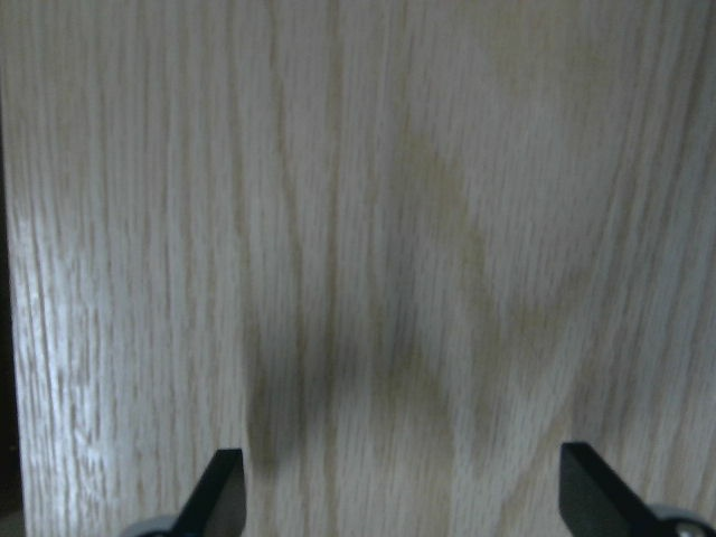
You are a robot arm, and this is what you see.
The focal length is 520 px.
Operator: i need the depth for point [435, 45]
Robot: It's 15.4 cm away.
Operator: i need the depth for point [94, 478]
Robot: It's 17.3 cm away.
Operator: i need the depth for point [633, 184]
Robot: It's 16.2 cm away.
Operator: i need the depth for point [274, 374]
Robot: It's 16.9 cm away.
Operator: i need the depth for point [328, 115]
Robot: It's 15.6 cm away.
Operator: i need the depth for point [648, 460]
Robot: It's 17.6 cm away.
